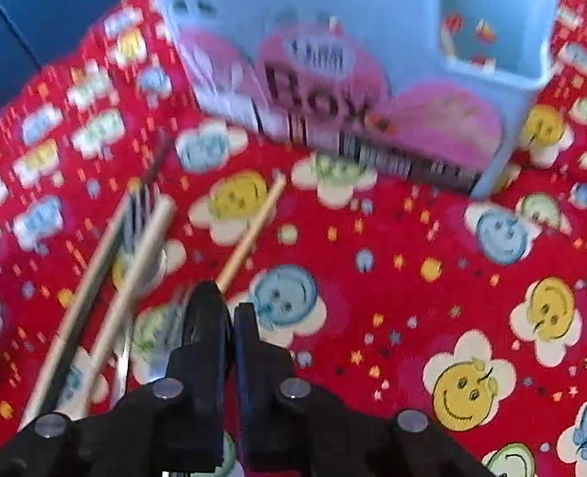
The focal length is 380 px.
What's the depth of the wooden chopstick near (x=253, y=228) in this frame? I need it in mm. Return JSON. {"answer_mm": 175}
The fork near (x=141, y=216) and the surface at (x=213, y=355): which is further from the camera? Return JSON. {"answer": "fork near (x=141, y=216)"}
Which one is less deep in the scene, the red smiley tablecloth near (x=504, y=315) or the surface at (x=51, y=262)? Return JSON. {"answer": "red smiley tablecloth near (x=504, y=315)"}
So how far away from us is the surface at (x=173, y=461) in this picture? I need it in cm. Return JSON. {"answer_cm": 6.5}
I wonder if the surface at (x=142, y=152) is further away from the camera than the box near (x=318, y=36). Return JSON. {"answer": true}
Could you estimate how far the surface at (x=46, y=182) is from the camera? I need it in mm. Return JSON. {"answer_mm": 213}
